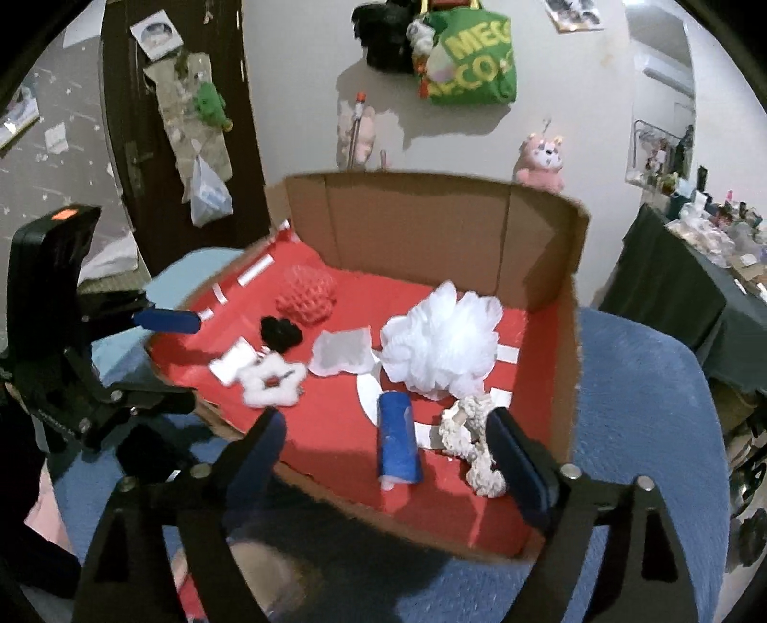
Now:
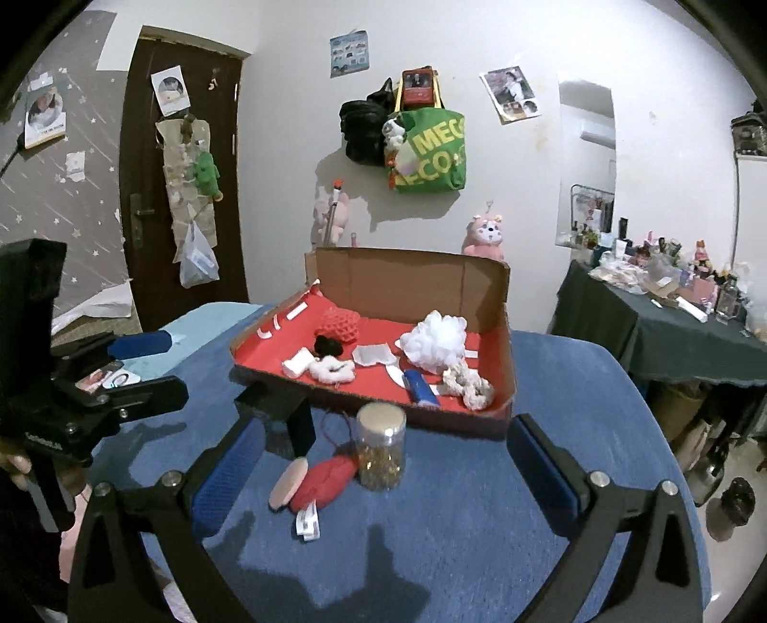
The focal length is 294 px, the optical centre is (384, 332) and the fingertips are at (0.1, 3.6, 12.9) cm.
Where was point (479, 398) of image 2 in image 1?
[494, 478]
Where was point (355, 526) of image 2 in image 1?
out of view
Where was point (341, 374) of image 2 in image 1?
[277, 395]
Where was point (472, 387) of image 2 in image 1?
[486, 457]
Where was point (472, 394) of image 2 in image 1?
[484, 467]
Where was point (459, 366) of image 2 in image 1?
[473, 402]
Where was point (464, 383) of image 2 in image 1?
[477, 436]
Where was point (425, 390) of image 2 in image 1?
[401, 449]
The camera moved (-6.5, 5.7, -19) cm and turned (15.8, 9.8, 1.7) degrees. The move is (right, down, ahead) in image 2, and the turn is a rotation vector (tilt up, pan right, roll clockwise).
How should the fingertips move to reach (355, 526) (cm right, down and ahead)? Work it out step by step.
Same point in image 1: out of view, so can't triangulate
Depth ≈ 20.9 cm
Right of the camera ≈ -2.4 cm
Down from the camera ≈ 16.4 cm
Offset = (right, down, depth) - fingertips = (-2.4, 16.4, 20.9) - (0.1, 3.6, 12.9) = (-2.5, 12.8, 8.0) cm
If I closed now, would that point be between the fingertips? no
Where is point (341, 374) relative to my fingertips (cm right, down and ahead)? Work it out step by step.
Same point in image 1: (277, 395)
Lens distortion: small
Without the rotation = (277, 395) rotated by (-15.8, -9.8, -1.7) degrees = (202, 503)
Disparity in x = 202 - 341 = -139 px
Pixels from centre = 202 - 384 = -182 px
Depth = (focal length · move right - pixels from centre · move ahead) / disparity = (294 · (-6.5) - (-182) · (-19)) / (-139) = (-1911 - 3458) / (-139) = -5369 / (-139) = 38.6 cm
Right of the camera = (x - centre x) · depth / focal length = (341 - 384) · 38.6 / 294 = -5.6 cm
Down from the camera = (y - centre y) · depth / focal length = (374 - 332) · 38.6 / 294 = 5.5 cm
Offset = (right, down, depth) - fingertips = (-5.6, 5.5, 38.6) - (0.1, 3.6, 12.9) = (-5.7, 1.9, 25.7) cm
If I closed now, would that point be between the fingertips? no
